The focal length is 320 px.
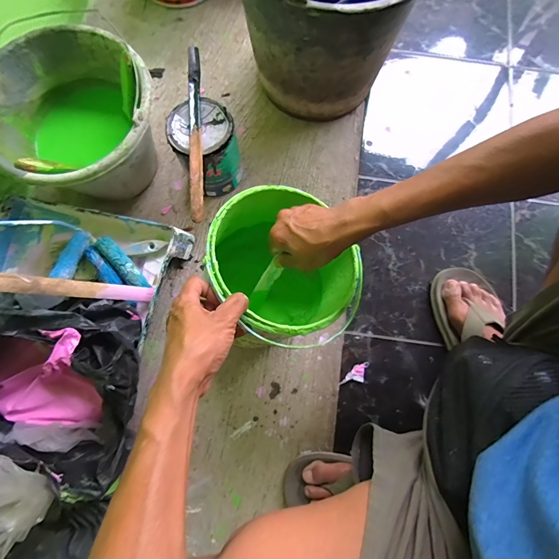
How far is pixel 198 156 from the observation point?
47.5 centimetres

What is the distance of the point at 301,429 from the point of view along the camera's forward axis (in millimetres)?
529

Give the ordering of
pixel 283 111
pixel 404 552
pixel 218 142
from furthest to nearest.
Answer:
pixel 283 111, pixel 218 142, pixel 404 552

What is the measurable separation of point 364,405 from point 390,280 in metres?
0.222

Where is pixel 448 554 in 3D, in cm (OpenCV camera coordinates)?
(14.2, 23.2, 27.1)

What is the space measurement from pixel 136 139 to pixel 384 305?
474mm

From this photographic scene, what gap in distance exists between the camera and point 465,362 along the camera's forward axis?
32.5 centimetres

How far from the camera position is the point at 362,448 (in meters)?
0.435

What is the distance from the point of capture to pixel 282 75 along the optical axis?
55.1 centimetres

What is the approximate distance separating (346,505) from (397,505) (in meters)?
0.053

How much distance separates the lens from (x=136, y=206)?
61.3 cm

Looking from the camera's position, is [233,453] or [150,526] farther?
[233,453]

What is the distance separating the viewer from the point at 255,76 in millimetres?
670

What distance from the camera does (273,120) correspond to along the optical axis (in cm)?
65.0

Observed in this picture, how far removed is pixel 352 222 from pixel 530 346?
240mm

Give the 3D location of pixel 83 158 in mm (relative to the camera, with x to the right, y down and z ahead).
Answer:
(-370, -229, 608)

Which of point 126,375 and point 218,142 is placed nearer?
point 126,375

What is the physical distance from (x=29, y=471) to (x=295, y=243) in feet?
1.271

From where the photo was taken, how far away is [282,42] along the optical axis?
485mm

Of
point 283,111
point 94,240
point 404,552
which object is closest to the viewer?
point 404,552

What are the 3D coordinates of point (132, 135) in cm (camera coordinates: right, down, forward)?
(-20.6, -20.1, 45.0)

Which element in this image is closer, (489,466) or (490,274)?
(489,466)

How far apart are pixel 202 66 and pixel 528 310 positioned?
73.7cm
